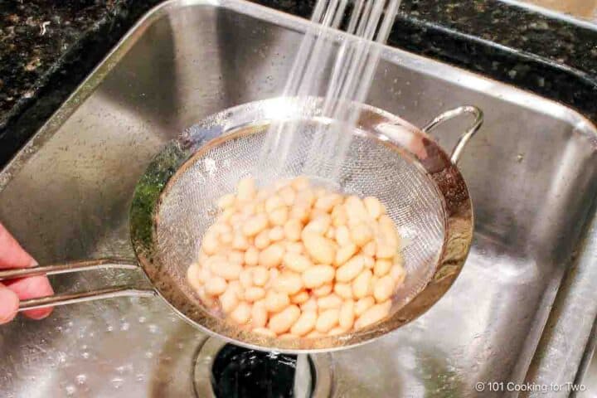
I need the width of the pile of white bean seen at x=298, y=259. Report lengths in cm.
Best guess: 11.4cm.

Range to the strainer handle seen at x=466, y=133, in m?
Looks like 0.584m.

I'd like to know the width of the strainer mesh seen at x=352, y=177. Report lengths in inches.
6.6in, roughly.

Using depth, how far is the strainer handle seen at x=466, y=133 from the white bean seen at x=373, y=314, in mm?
118mm

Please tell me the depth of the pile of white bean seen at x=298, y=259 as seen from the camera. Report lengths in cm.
57.4cm, roughly.

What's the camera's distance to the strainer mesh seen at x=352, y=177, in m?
The depth is 0.639m.

